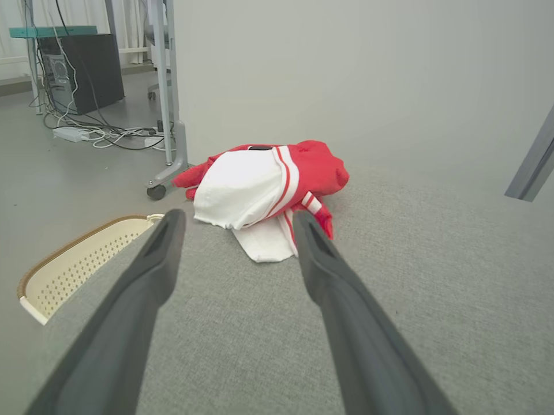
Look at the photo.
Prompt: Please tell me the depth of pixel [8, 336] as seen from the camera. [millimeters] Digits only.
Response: 526

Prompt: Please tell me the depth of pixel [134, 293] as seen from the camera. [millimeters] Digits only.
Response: 67

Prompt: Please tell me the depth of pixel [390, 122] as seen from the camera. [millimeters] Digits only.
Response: 735

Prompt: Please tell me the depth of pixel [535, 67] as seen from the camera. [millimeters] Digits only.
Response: 581

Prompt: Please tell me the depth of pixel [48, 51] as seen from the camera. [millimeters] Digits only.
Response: 1439

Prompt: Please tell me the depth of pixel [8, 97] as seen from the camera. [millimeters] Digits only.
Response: 1883

